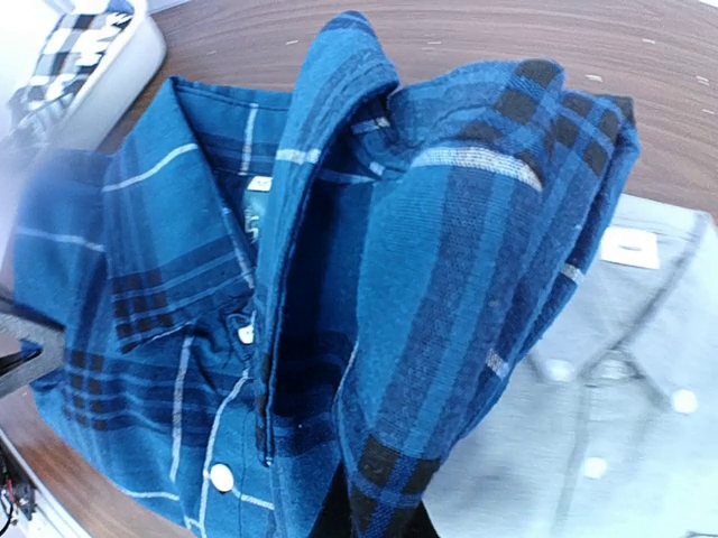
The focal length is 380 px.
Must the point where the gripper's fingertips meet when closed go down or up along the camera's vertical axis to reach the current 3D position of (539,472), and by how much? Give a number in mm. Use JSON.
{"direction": "down", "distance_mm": 71}

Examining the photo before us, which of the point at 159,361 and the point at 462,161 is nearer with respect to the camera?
the point at 462,161

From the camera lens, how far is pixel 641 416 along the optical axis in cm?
18.0

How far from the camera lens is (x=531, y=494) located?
0.621 feet

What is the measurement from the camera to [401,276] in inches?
2.43

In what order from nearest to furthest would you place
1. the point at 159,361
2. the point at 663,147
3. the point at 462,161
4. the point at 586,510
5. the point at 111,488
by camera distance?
1. the point at 462,161
2. the point at 159,361
3. the point at 586,510
4. the point at 663,147
5. the point at 111,488

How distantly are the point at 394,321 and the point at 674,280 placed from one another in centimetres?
23.8

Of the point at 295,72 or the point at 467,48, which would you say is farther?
the point at 295,72

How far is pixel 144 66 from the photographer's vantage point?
363mm

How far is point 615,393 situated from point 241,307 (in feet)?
0.71

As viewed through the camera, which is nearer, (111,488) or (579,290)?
(579,290)

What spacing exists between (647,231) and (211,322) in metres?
0.26

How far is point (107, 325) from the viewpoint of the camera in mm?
134

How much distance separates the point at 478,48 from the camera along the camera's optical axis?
0.27 meters

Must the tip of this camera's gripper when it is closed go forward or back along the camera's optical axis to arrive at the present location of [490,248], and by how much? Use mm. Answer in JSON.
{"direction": "back", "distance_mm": 38}

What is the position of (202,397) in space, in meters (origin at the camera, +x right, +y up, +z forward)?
(-0.068, -0.055, 0.143)

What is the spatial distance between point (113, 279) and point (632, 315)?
282 millimetres

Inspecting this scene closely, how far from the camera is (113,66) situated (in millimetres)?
321

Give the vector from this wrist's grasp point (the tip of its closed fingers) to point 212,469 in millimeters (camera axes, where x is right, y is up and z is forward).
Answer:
(-66, -31, 44)

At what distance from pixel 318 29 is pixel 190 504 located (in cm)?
39.3

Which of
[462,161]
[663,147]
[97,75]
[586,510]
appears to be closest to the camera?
[462,161]

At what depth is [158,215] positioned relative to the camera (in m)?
0.14

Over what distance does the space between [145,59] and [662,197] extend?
535 millimetres

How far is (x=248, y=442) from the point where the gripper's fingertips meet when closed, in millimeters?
64

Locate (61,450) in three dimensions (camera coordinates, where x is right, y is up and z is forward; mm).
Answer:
(-348, -210, 303)

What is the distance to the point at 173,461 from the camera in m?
0.14

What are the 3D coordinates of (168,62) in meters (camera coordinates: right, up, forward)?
(-0.248, 0.260, 0.391)
